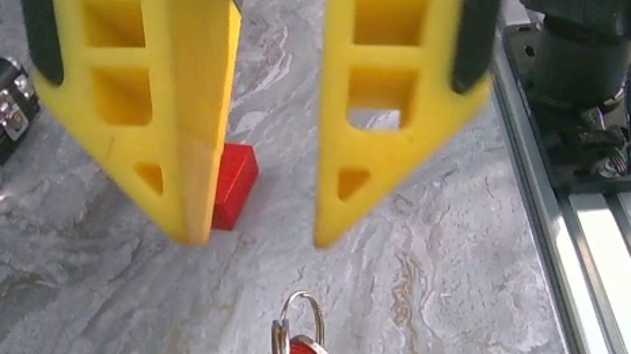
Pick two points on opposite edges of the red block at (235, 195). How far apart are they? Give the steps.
Physical span ≈ 6.4 cm
Edges: (230, 229), (243, 145)
Span in pixels = √((243 − 230)² + (229 − 145)²) = 85 px
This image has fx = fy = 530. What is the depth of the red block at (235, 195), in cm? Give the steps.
Depth = focal length × physical span ÷ span in pixels = 530 × 6.4 ÷ 85 = 39.9 cm
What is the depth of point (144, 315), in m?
0.348
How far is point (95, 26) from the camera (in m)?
0.088
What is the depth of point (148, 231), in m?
0.397
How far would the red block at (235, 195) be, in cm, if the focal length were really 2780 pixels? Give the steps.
Depth = focal length × physical span ÷ span in pixels = 2780 × 6.4 ÷ 85 = 209.3 cm
